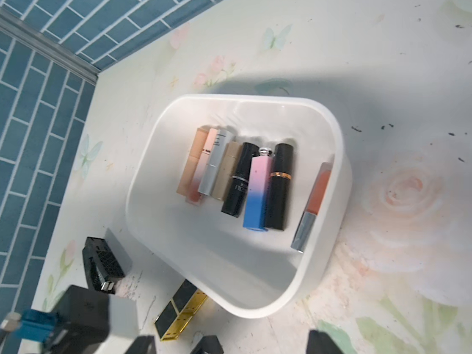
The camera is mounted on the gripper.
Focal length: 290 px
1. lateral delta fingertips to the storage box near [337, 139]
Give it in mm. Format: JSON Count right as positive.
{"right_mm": 79}
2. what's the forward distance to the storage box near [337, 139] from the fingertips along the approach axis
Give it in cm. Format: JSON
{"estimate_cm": 13.1}
